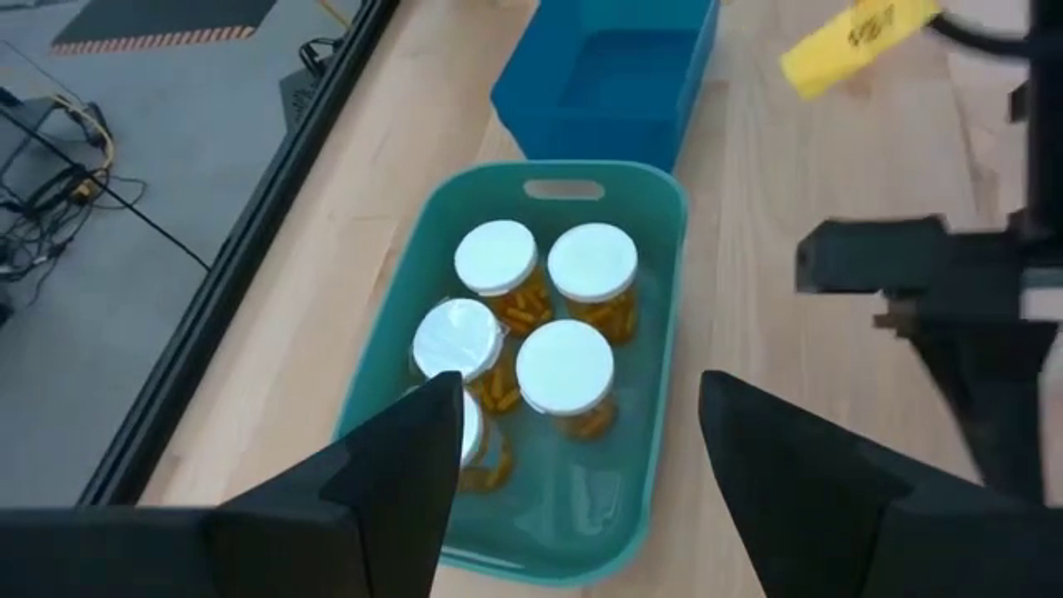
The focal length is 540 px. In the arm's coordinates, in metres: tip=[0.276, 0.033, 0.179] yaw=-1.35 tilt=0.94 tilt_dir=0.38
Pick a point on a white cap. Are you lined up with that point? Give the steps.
White cap: pixel (567, 354)
Spot straight below the gripper: (634, 519)
Offset right in the picture: about -0.022 m
Offset up in the picture: about 0.071 m
Picture right, in the arm's axes = (cos(yaw), sin(yaw)) = (cos(-1.35), sin(-1.35)) = (0.219, -0.976)
Picture up, in the arm's axes = (-sin(yaw), cos(yaw)) = (0.976, 0.219)
Move = offset right * picture right + offset up * picture up = -0.022 * (0.219, -0.976) + 0.071 * (0.976, 0.219) = (0.064, 0.037) m
New position = tip + move = (0.276, 0.033) + (0.064, 0.037) = (0.340, 0.070) m
Length of the move = sqrt(0.064^2 + 0.037^2) = 0.074 m
Lined up (within 0.02 m)? 0.074 >= 0.02, so no
